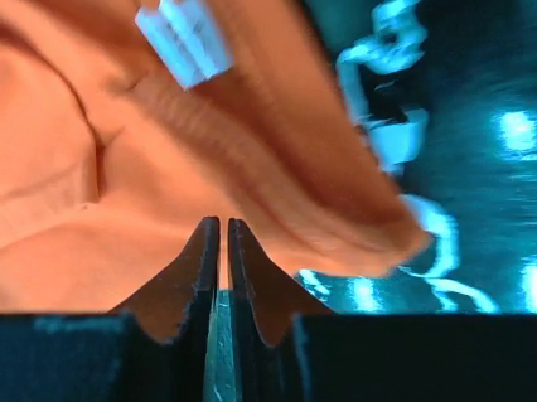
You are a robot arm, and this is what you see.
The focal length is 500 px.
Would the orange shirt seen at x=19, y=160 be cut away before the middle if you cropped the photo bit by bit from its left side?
Yes.
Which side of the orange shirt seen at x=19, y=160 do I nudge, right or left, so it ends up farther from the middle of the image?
Right.
